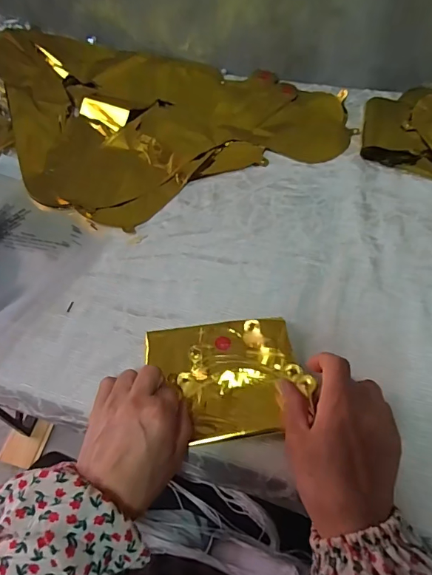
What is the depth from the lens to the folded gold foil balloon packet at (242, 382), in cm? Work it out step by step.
Edge pixels: (167, 381), (318, 381)
Real size parallel to the image plane ≈ 13.8 cm
Size in pixels = 318 − 167 = 151 px
Focal length ≈ 410 px
Distance = focal length × real size / size in pixels = 410 × 13.8 / 151 = 37.5 cm
